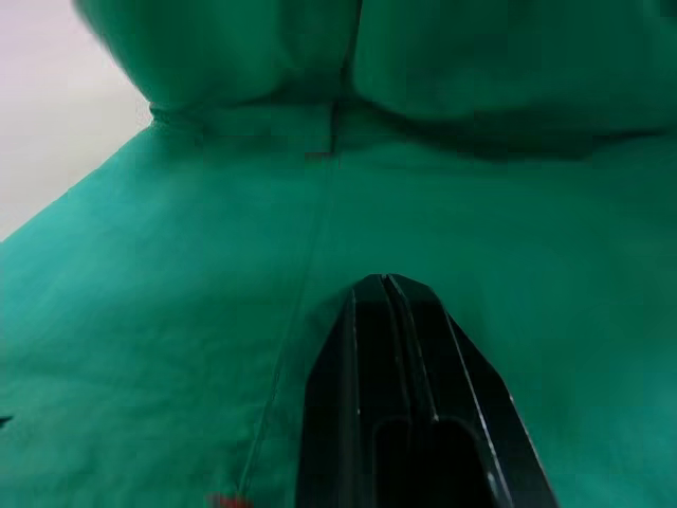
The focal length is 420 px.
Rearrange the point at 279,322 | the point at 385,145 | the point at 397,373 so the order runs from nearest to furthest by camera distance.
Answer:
the point at 397,373 < the point at 279,322 < the point at 385,145

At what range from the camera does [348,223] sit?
112 millimetres

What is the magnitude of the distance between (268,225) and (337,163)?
0.031 metres

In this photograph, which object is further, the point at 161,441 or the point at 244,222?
the point at 244,222

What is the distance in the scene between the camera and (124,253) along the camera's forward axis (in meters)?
0.106

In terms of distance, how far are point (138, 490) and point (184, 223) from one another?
2.57 inches

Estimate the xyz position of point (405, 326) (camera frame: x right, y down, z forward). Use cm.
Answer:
(1.2, 1.2, 7.1)

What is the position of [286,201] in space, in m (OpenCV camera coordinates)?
(-0.015, -0.015, 0.119)

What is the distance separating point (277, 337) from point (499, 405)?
4.7cm

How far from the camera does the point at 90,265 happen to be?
104mm

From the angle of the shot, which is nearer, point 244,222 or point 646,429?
point 646,429

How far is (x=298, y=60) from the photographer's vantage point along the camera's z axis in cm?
12.4

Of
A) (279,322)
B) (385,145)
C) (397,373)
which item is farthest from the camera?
(385,145)

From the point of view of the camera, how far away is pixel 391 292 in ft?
0.264

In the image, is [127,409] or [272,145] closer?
[127,409]

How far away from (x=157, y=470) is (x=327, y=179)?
0.084 metres

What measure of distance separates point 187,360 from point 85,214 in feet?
0.198

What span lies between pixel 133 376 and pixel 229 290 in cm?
2.7

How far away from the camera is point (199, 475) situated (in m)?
0.072

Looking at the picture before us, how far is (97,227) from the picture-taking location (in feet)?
0.370

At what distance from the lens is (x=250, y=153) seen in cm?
13.3

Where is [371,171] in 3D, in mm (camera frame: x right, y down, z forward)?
(10, -24, 124)

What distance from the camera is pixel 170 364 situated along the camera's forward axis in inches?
3.38
